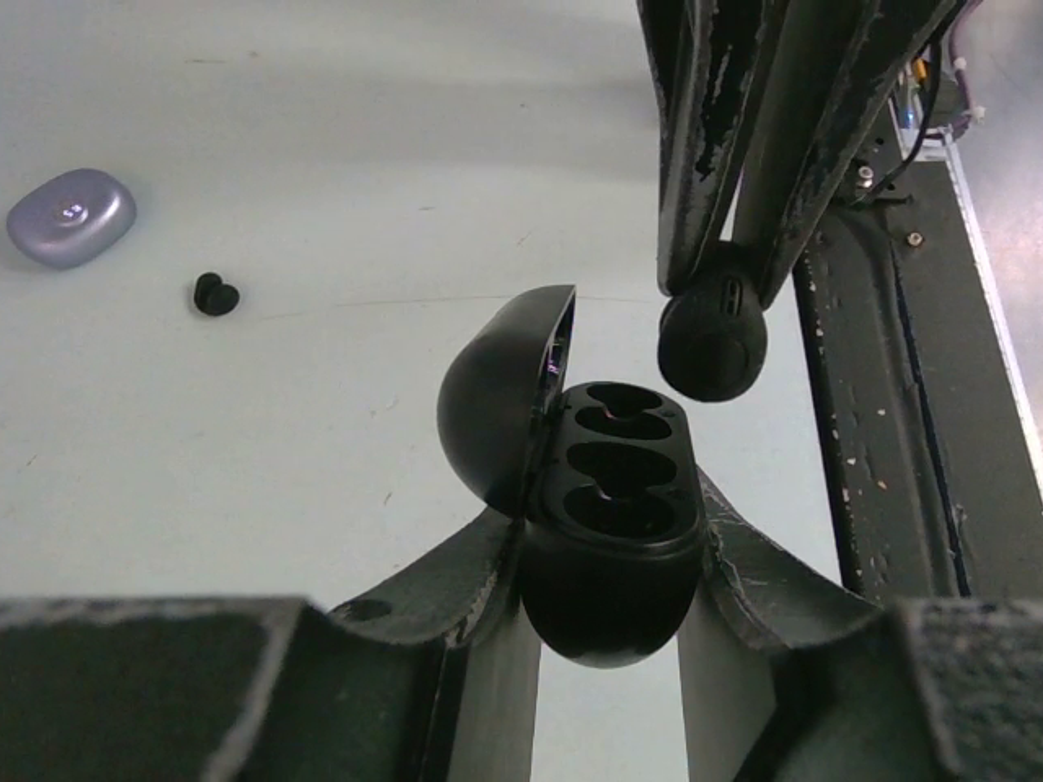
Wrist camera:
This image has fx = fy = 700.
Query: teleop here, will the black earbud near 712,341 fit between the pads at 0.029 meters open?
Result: Yes
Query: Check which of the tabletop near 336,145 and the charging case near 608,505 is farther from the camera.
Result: tabletop
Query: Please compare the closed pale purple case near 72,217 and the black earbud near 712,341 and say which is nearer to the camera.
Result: black earbud
